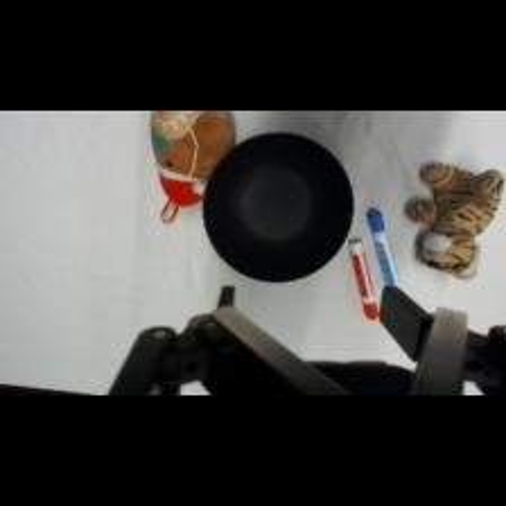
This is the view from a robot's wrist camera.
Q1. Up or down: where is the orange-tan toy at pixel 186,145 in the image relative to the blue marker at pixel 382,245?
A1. Up.

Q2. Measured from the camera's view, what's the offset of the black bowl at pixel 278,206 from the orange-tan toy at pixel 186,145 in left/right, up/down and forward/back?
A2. Right 108mm / down 52mm / forward 78mm.

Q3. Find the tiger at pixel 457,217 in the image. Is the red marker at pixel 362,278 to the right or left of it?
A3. Left.

